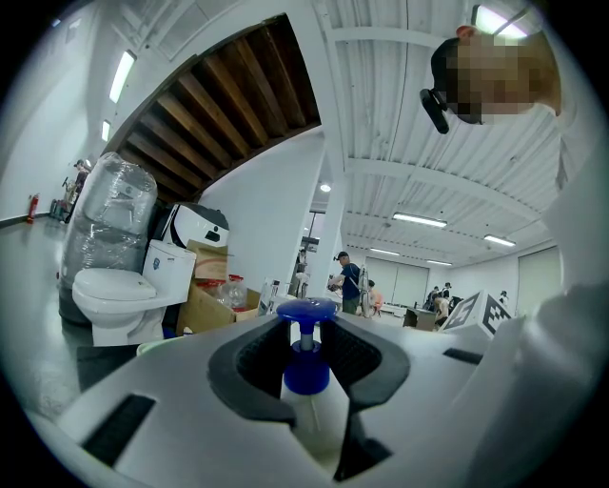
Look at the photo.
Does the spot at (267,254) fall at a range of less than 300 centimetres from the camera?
Yes
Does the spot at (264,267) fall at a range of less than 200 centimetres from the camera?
Yes
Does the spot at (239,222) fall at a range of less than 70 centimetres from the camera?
No
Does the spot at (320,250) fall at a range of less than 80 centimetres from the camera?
No
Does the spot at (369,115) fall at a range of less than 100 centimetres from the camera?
No
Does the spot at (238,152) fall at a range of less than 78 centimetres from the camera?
No
